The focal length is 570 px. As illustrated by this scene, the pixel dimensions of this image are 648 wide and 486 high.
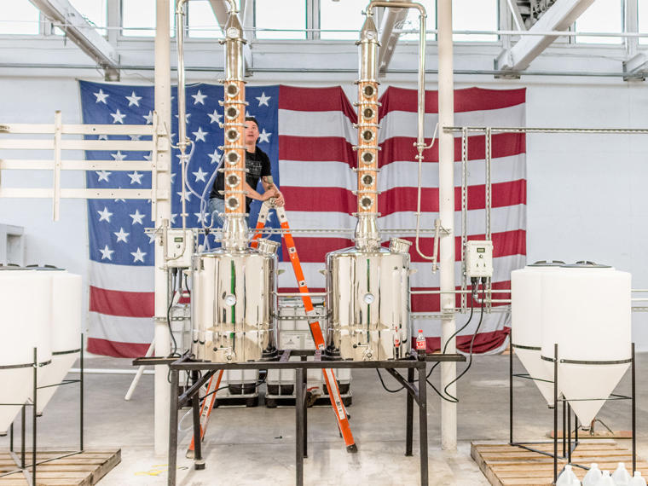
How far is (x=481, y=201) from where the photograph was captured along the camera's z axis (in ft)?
22.9

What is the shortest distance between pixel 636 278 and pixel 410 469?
18.5 ft

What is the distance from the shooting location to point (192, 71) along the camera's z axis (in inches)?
286

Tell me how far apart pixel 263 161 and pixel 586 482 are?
4.48 metres

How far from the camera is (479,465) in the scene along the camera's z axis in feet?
11.1

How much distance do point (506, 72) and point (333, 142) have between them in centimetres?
251

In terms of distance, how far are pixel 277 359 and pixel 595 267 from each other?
177cm

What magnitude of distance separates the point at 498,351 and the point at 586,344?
14.8 ft

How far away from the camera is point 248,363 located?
292 centimetres

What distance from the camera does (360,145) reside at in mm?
3246

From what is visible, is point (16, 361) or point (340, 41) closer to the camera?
point (16, 361)

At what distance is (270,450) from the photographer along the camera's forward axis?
12.2 ft

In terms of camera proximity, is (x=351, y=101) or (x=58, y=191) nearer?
(x=58, y=191)

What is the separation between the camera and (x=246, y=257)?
116 inches

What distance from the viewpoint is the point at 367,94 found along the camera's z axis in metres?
3.24

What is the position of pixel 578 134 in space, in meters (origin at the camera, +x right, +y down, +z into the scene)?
(3.47, -1.48, 7.72)

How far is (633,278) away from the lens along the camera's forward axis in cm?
752

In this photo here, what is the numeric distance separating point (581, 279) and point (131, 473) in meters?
2.74

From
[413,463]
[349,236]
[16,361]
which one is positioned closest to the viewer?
[16,361]

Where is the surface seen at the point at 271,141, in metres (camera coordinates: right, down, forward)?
(-0.62, -1.20, 6.73)

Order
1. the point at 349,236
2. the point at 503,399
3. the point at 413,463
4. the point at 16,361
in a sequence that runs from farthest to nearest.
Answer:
the point at 349,236
the point at 503,399
the point at 413,463
the point at 16,361

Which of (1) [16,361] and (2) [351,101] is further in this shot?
(2) [351,101]

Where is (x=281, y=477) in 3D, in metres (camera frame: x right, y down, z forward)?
(-0.24, 1.35, 3.25)
